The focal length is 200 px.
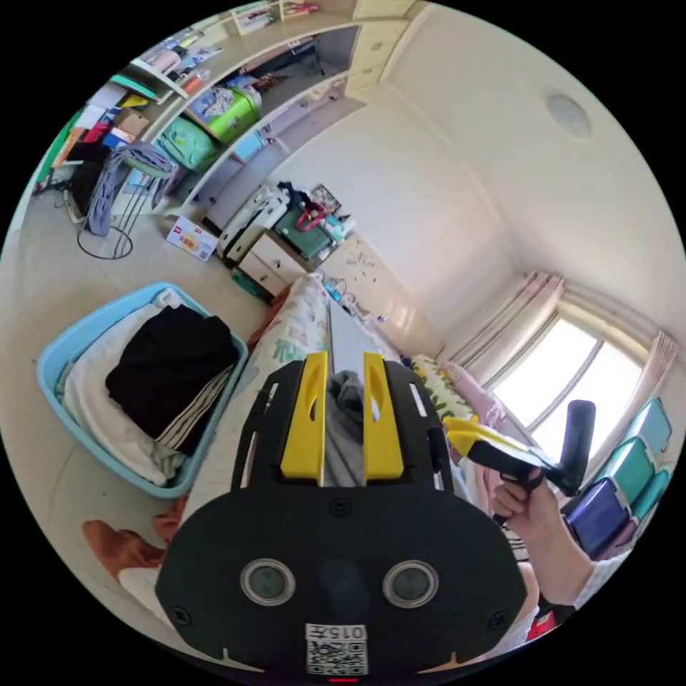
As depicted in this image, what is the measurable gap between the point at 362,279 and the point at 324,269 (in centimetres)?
46.4

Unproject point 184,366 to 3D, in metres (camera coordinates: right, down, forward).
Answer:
(-0.389, 0.041, 0.387)

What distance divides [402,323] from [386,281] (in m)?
0.595

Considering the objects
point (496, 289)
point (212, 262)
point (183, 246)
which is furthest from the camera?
point (496, 289)

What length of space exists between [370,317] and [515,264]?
268.0 cm

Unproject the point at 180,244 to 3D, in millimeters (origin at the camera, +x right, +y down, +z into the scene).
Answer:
(-1311, -826, 1128)

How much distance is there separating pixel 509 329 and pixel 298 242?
2.652 m

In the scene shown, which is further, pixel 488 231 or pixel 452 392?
pixel 488 231

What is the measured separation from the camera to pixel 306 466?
6.2 cm

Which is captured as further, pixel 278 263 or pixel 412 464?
pixel 278 263

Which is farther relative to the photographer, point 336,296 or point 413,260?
point 413,260

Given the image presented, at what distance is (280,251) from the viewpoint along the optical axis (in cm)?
151.5

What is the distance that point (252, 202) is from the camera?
4.427ft

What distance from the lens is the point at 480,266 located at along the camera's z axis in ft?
7.689

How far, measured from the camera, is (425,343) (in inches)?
107.87

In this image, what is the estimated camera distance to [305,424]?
0.252 ft

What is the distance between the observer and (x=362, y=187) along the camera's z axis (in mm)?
1835

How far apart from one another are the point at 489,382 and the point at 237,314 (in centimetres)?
276.8

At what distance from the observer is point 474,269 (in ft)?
7.740

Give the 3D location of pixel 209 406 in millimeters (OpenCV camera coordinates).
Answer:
(-343, 143, 421)

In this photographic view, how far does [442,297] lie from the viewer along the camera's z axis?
2.521 meters

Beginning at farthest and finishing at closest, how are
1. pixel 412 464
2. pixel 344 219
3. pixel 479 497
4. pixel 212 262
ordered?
1. pixel 344 219
2. pixel 212 262
3. pixel 479 497
4. pixel 412 464

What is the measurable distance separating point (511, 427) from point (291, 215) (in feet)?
9.727
